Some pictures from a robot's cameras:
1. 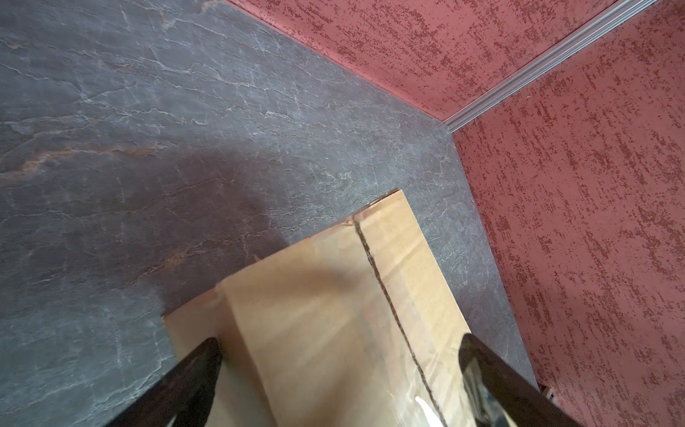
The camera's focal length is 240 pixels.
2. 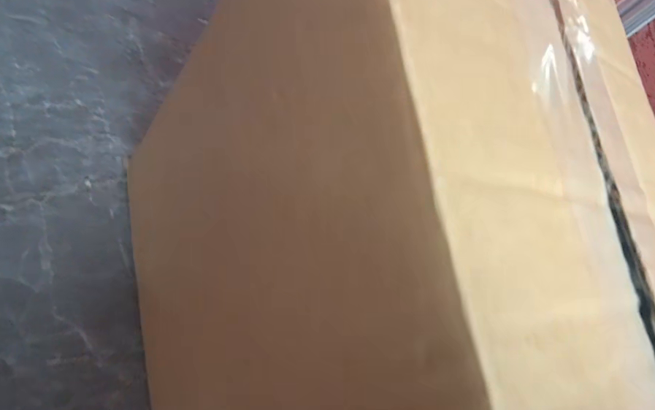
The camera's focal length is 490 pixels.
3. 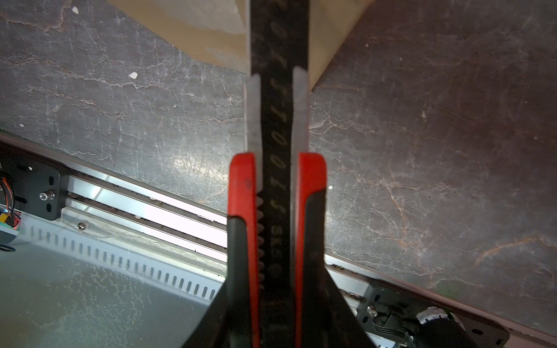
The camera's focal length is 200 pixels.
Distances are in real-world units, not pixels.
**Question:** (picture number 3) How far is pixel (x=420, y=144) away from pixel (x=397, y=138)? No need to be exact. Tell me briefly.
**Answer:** Somewhere around 1 inch.

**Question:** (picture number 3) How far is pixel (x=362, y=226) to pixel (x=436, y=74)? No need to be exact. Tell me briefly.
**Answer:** Roughly 7 inches.

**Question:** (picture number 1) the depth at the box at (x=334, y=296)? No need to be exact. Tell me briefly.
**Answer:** 4 inches or so.

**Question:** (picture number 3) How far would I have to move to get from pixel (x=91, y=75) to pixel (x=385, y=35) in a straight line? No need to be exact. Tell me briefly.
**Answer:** 13 inches or so.

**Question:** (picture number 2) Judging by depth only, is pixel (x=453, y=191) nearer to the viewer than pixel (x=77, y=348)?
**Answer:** Yep.

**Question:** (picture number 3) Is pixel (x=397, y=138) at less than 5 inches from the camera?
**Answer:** Nope.

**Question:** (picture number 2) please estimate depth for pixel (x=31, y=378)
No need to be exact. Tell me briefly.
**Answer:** That's 7 inches.

